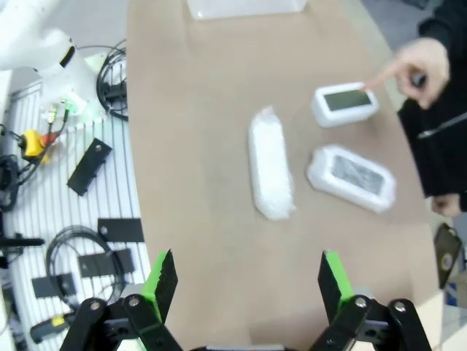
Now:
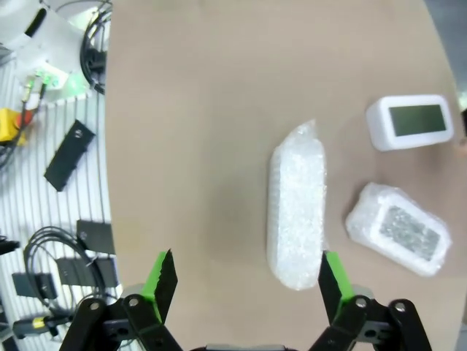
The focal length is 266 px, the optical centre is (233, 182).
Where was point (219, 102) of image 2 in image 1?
[209, 108]
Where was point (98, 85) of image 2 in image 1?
[112, 110]
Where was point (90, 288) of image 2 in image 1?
[108, 278]
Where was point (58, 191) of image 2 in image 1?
[79, 196]
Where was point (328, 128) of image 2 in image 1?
[285, 116]
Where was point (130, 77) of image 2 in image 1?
[145, 96]
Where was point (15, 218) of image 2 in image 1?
[37, 226]
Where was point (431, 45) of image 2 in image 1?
[359, 52]
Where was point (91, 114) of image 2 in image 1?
[107, 133]
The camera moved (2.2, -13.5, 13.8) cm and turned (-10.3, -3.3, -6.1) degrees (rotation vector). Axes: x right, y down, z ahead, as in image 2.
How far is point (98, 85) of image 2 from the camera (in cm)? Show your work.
Match in image 1: (112, 110)
Lens distortion: too large to triangulate
Depth by eye ≈ 47.7 cm
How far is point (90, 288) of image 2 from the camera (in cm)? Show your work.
Match in image 1: (108, 278)
Lens distortion: too large to triangulate
Depth by eye ≈ 48.5 cm
